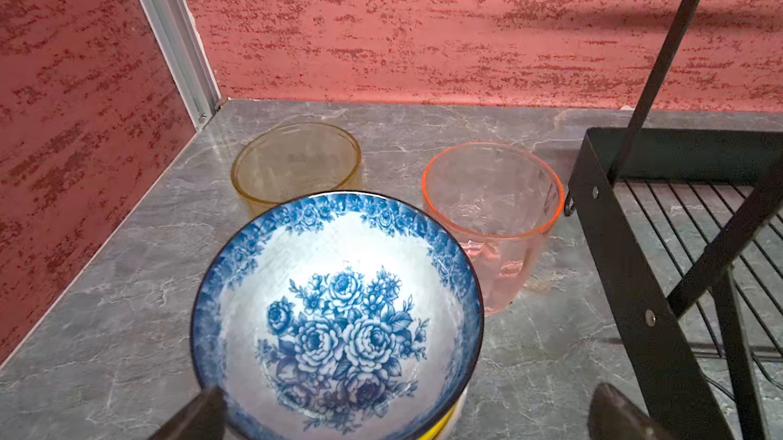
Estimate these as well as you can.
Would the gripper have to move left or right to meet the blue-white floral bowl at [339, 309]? Going by the photo, left.
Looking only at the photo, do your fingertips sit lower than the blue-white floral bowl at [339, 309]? Yes.
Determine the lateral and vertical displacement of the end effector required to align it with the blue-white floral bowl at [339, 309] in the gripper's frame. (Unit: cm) Go 3.4 cm left and 5.2 cm down.
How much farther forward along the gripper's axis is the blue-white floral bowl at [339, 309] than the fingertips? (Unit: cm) 9.1 cm forward.
